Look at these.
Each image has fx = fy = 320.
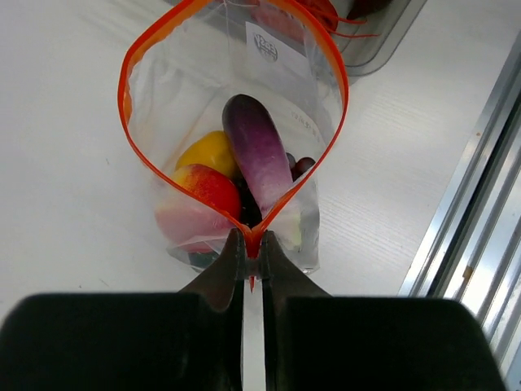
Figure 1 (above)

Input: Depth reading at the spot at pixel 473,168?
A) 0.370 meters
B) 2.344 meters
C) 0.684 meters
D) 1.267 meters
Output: A)
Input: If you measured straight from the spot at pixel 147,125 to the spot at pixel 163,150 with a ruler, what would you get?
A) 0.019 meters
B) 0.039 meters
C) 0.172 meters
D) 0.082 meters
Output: B)
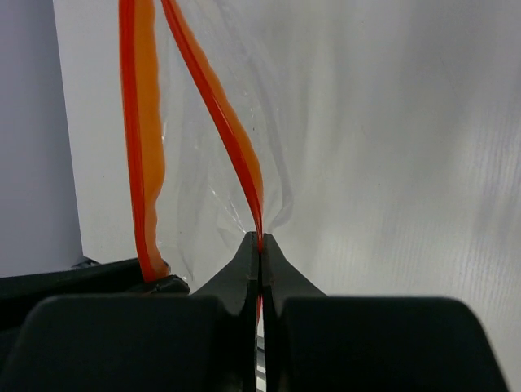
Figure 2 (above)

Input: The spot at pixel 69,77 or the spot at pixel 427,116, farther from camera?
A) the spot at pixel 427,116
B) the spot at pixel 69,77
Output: B)
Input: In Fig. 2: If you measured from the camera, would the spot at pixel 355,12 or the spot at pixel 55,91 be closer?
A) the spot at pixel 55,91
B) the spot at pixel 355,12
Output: B)
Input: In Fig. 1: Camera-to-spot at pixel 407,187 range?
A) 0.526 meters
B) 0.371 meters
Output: B)
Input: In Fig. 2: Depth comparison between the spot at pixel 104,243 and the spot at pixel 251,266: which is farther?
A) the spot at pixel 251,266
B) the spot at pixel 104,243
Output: B)
